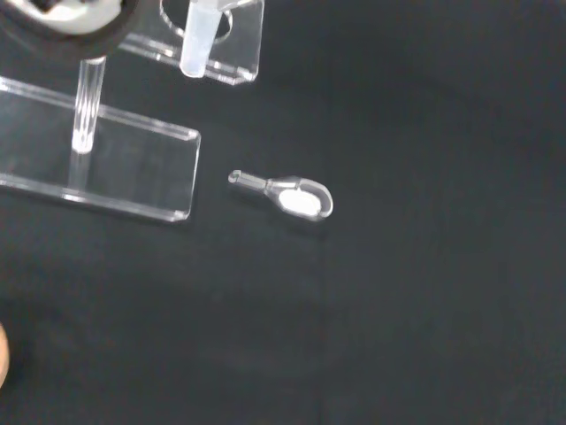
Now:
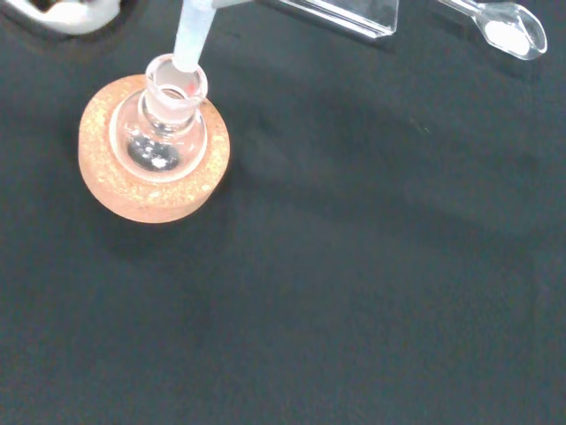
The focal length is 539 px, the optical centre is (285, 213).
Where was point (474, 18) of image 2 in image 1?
[266, 192]
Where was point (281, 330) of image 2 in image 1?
out of view
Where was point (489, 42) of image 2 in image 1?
[282, 209]
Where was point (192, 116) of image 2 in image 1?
out of view
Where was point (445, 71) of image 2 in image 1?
[241, 239]
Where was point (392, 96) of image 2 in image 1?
[190, 269]
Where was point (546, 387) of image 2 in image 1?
out of view
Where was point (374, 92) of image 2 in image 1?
[174, 268]
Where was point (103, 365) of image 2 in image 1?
out of view
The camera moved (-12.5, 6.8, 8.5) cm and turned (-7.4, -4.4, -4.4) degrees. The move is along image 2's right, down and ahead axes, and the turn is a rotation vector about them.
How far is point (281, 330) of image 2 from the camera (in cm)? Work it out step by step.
Same point in image 1: out of view, so can't triangulate
Depth ~ 31.1 cm
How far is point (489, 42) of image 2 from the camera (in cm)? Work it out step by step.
Same point in image 1: (282, 209)
Lens distortion: small
Corrected for the turn = (282, 209) rotated by (7.4, 4.4, 4.4) degrees = (327, 140)
Shift in x = 327 - 489 = -162 px
Pixels from centre = 327 - 285 = 42 px
Depth = (focal length * move right - pixels from centre * move ahead) / shift = (539 * (-12.5) - 42 * 8.5) / (-162) = (-6737.5 - 357) / (-162) = -7094.5 / (-162) = 43.8 cm
